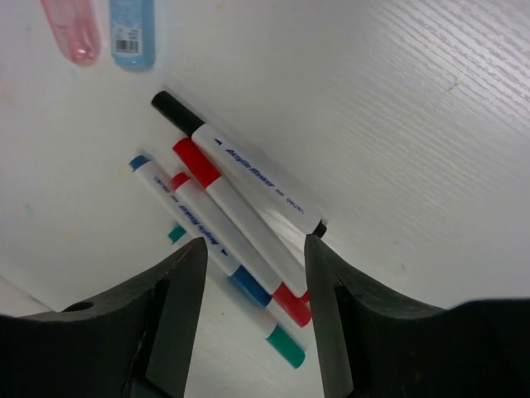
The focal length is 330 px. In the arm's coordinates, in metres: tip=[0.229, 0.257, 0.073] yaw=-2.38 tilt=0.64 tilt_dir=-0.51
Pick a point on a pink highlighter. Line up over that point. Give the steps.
Pink highlighter: pixel (70, 16)
Going straight down, the gripper lands at: (275, 212)
Error right in the picture ≈ -0.112 m
Error up in the picture ≈ 0.111 m
Picture right, in the arm's axes = (cos(yaw), sin(yaw)) = (cos(-2.38), sin(-2.38)) = (-0.724, -0.690)
Picture up, in the arm's axes = (-sin(yaw), cos(yaw)) = (0.690, -0.724)
Move = error right × picture right + error up × picture up = -0.112 × (-0.724, -0.690) + 0.111 × (0.690, -0.724) = (0.158, -0.003) m
New position = tip + move = (0.229, 0.257) + (0.158, -0.003) = (0.387, 0.254) m
Length of the move = √(0.158² + (-0.003)²) = 0.158 m
Lined up before the move (within 0.02 m)? 0.158 ≥ 0.02, so no
